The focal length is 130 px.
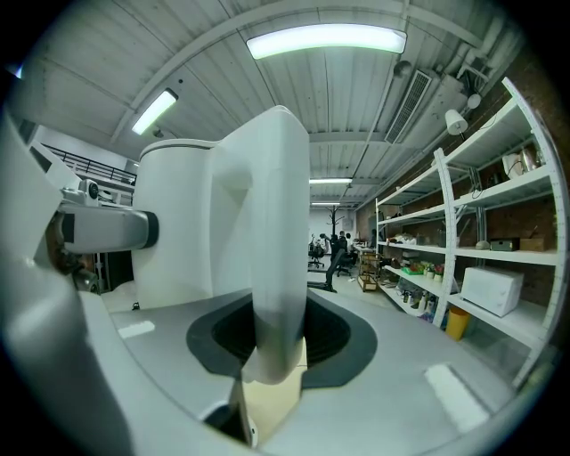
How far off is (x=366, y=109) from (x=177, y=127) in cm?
322.1

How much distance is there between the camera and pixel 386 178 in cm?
343.1

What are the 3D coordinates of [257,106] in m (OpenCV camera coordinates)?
(-0.411, -1.770, 1.594)

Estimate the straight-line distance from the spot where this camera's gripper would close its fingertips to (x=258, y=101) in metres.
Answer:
2.327

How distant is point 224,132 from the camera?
211.3 centimetres

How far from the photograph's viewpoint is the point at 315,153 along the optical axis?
9.196 feet

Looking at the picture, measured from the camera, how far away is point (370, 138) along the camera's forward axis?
72.62 inches

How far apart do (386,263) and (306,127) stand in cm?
295.8

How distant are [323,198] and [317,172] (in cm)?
156.8

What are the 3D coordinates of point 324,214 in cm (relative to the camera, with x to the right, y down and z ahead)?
(148.1, -43.6, 499.1)

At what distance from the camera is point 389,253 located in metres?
2.809

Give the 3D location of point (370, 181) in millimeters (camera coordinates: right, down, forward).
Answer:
(2618, -1365, 3629)

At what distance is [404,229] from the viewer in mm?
2402

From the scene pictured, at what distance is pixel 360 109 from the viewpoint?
1464mm

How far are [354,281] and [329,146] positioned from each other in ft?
10.539

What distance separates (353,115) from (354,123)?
0.619 ft

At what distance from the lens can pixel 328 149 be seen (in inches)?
101.60

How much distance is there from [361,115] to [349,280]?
11.603 feet

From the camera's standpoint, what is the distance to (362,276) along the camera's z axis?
9.893ft
